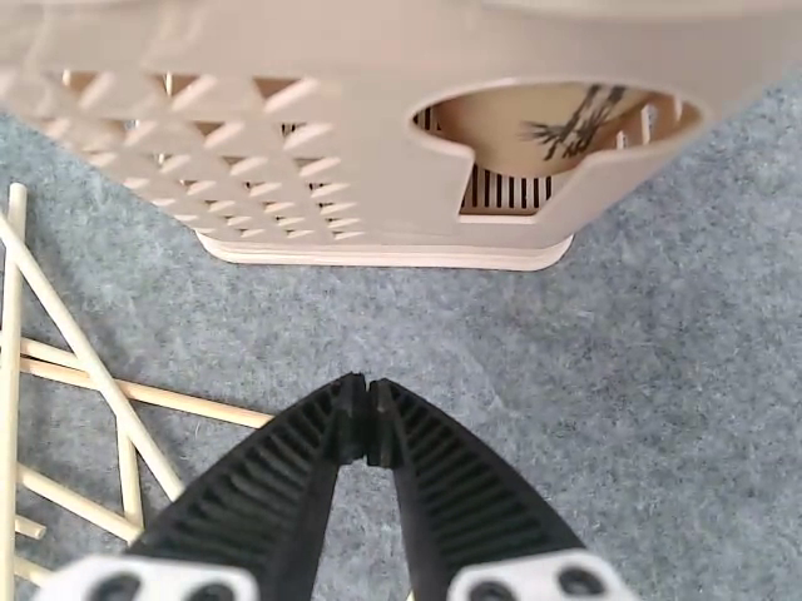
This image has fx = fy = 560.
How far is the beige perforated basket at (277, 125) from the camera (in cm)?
10.6
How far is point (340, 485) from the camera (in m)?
0.202
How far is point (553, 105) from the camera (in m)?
0.101
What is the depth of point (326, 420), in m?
0.114
